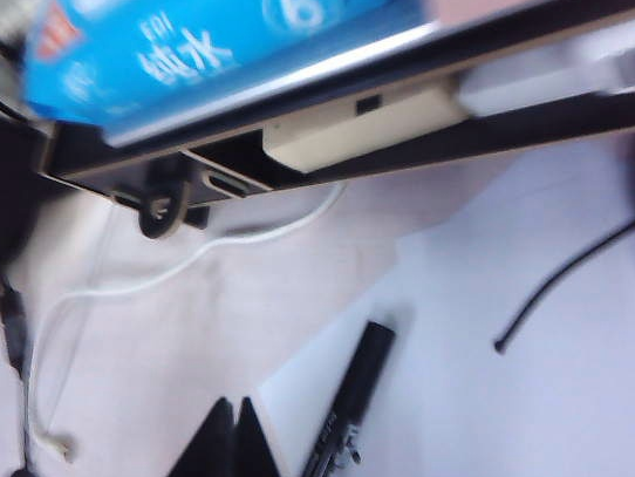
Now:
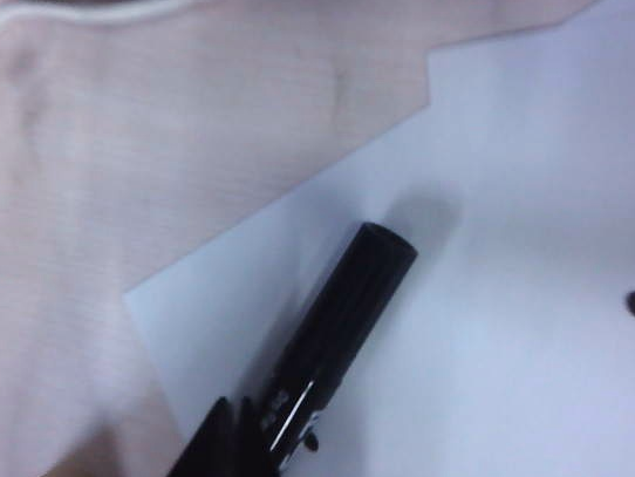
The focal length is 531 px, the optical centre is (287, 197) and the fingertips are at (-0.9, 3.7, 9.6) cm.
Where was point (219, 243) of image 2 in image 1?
[306, 348]
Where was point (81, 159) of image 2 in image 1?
[239, 313]
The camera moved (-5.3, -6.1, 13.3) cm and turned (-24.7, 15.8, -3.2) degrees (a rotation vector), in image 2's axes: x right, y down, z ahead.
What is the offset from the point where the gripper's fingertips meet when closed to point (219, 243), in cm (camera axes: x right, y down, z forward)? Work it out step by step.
In image 1: (306, 348)
Lens distortion: small
Without the rotation = (306, 348) rotated by (24.7, -15.8, 3.2) degrees = (154, 111)
Shift in y = 111 − 243 = -132 px
Pixels from centre = 111 − 197 = -86 px
Depth = (focal length × move down − pixels from centre × move ahead) ÷ shift = (531 × (-6.1) − (-86) × 13.3) ÷ (-132) = (-3239.1 − (-1143.8)) ÷ (-132) = -2095.3 ÷ (-132) = 15.9 cm
Right of the camera = (x − centre x) × depth ÷ focal length = (219 − 287) × 15.9 ÷ 531 = -2.0 cm
Down from the camera = (y − centre y) × depth ÷ focal length = (243 − 197) × 15.9 ÷ 531 = 1.4 cm
From the fingertips = (right, down, depth) − fingertips = (-2.0, 1.4, 15.9) − (-0.9, 3.7, 9.6) = (-1.1, -2.3, 6.3) cm
Between the fingers? no
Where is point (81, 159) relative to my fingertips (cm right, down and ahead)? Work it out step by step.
In image 1: (239, 313)
Lens distortion: small
Without the rotation = (239, 313) rotated by (24.7, -15.8, 3.2) degrees = (81, 71)
Shift in y = 71 − 159 = -88 px
Pixels from centre = 71 − 197 = -126 px
Depth = (focal length × move down − pixels from centre × move ahead) ÷ shift = (531 × (-6.1) − (-126) × 13.3) ÷ (-88) = (-3239.1 − (-1675.8)) ÷ (-88) = -1563.3 ÷ (-88) = 17.8 cm
Right of the camera = (x − centre x) × depth ÷ focal length = (81 − 287) × 17.8 ÷ 531 = -6.9 cm
Down from the camera = (y − centre y) × depth ÷ focal length = (159 − 197) × 17.8 ÷ 531 = -1.3 cm
From the fingertips = (right, down, depth) − fingertips = (-6.9, -1.3, 17.8) − (-0.9, 3.7, 9.6) = (-6.0, -5.0, 8.2) cm
Between the fingers? no
